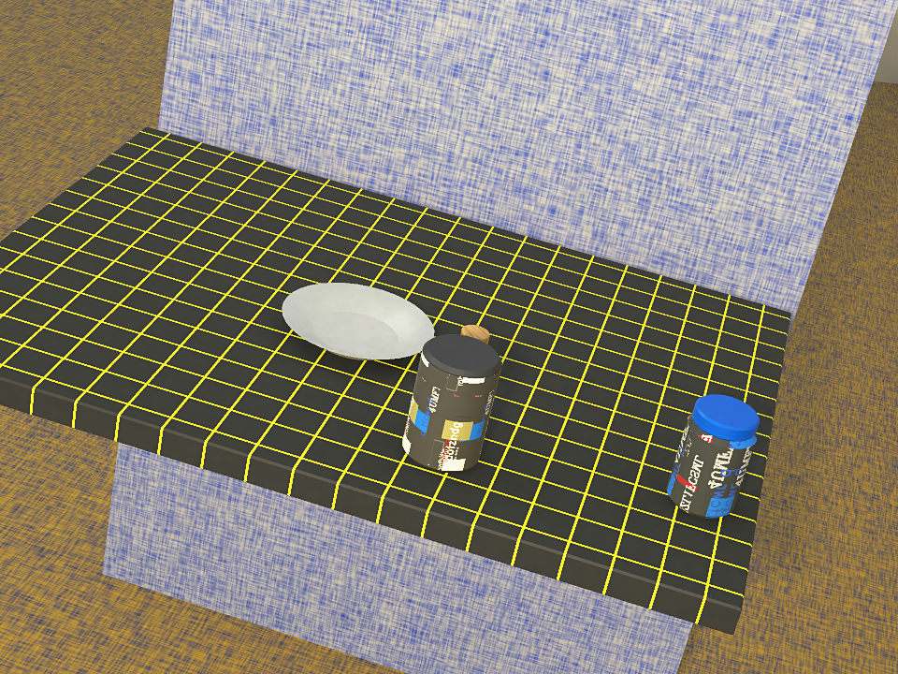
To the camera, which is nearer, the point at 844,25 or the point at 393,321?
the point at 393,321

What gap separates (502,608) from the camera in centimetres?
241.2

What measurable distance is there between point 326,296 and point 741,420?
48.2 centimetres

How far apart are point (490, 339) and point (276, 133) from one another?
515 millimetres

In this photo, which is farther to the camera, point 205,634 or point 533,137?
point 205,634

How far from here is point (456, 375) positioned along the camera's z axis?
1.53 metres

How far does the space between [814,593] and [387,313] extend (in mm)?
1353

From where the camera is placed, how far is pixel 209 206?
1.98 metres

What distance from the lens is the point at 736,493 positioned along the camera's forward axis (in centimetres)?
159.9

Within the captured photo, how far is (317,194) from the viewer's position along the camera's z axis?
2.07 meters

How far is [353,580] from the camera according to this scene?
2.46 m

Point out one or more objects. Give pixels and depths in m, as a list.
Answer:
- jar (713,456): 1.566 m

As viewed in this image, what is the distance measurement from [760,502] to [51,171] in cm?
169.5

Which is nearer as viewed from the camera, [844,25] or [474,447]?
[474,447]

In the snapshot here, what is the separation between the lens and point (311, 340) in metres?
1.72

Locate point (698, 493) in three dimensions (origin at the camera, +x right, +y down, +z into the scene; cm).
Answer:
(23.0, 14.5, 158.6)

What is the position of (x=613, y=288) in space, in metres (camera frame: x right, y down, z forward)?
(0.191, -0.056, 2.001)

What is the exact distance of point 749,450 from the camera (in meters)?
1.57
